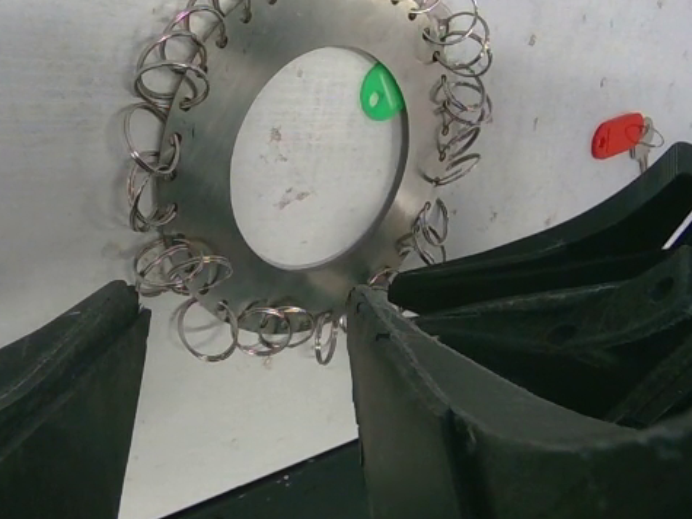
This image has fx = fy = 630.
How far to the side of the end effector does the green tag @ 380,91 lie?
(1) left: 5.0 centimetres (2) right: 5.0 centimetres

2

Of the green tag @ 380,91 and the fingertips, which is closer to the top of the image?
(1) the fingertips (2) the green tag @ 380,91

2

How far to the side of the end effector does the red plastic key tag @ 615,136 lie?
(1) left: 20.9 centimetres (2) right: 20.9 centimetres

2

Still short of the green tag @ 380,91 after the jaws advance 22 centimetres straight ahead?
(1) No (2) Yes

1

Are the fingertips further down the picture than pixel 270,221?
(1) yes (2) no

1

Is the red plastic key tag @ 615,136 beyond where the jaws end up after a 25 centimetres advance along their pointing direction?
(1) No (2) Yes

1

